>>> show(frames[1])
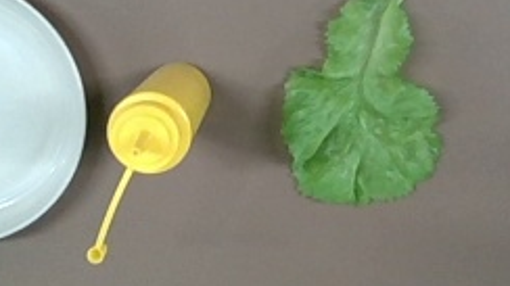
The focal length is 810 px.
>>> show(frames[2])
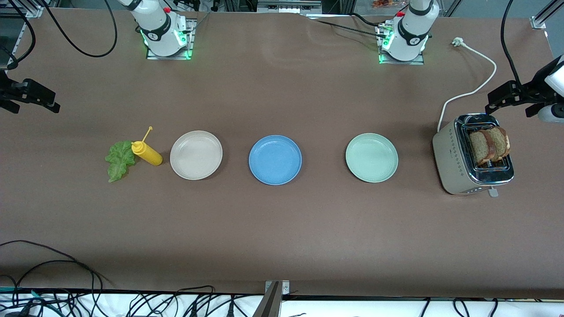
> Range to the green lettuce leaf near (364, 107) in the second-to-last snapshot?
~578 millimetres
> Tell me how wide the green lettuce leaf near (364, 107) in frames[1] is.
~96 millimetres
